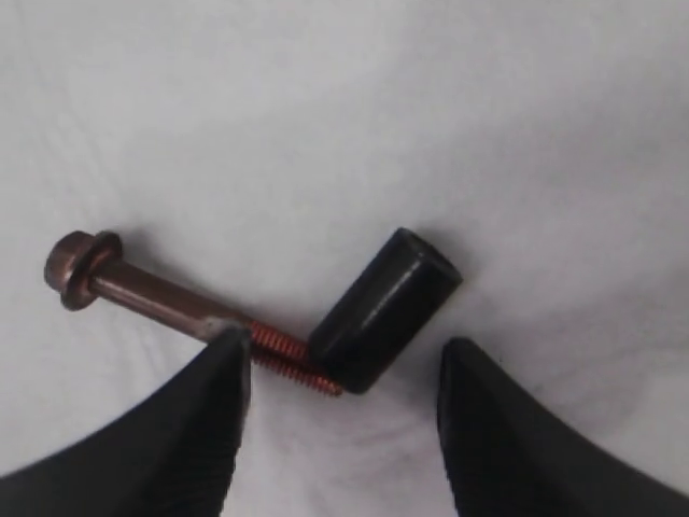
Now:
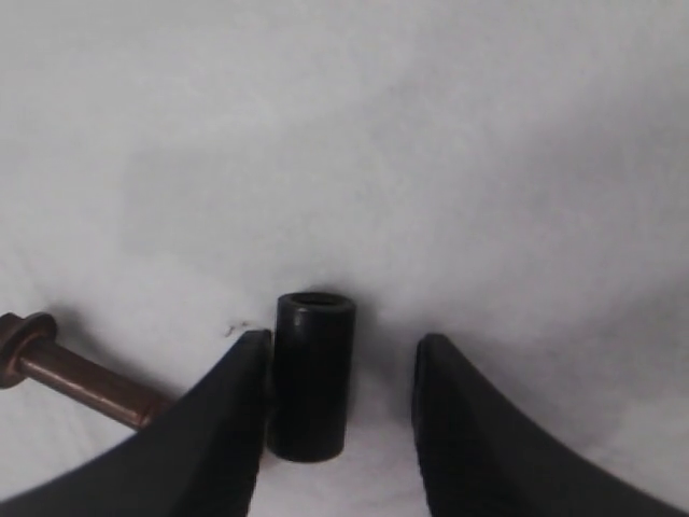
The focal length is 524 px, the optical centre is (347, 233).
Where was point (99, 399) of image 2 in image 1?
[176, 316]
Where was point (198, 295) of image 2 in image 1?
[278, 214]
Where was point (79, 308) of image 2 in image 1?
[151, 226]
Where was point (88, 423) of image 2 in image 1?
[156, 345]
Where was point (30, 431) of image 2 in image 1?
[92, 354]
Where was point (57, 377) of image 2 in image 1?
[131, 293]
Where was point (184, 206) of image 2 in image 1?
[265, 122]
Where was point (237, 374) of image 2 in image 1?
on the gripper
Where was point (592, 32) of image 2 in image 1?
out of view
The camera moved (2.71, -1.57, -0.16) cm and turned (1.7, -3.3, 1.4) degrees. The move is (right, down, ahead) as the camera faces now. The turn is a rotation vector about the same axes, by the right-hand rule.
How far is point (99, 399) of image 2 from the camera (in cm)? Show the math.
In image 1: (176, 316)
Lens distortion: small
With the camera's turn undone = (176, 316) rotated by (-1.7, 3.3, -1.4) degrees = (210, 334)
Parallax in x = 210 − 99 = 111 px
Pixels from centre = 210 − 347 = -137 px
Depth = (focal length × move right − pixels from centre × move ahead) / parallax = (524 × 2.71 − (-137) × (-0.16)) / 111 = (1420.04 − 21.92) / 111 = 1398.12 / 111 = 12.6 cm
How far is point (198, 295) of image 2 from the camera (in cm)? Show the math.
In image 1: (278, 214)
Lens distortion: small
With the camera's turn undone = (278, 214) rotated by (-1.7, 3.3, -1.4) degrees = (308, 231)
Parallax in x = 308 − 198 = 110 px
Pixels from centre = 308 − 347 = -39 px
Depth = (focal length × move right − pixels from centre × move ahead) / parallax = (524 × 2.71 − (-39) × (-0.16)) / 110 = (1420.04 − 6.24) / 110 = 1413.8 / 110 = 12.9 cm
